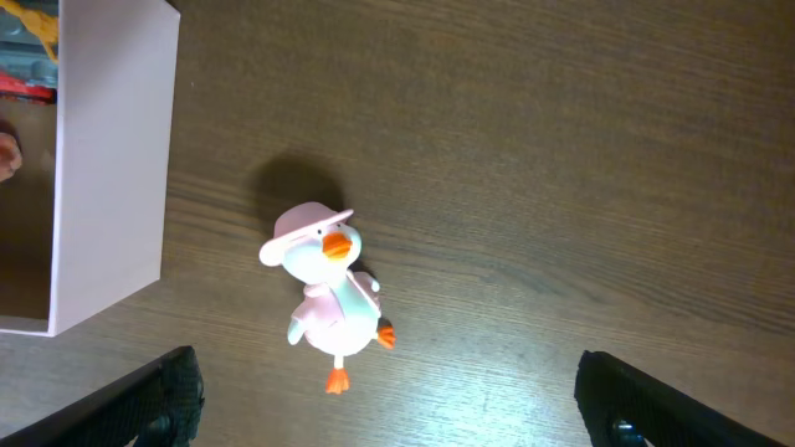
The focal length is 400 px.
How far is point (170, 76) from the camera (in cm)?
27.0
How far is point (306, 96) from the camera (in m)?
0.28
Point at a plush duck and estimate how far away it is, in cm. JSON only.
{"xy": [313, 246], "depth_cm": 24.6}
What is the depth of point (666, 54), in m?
0.30
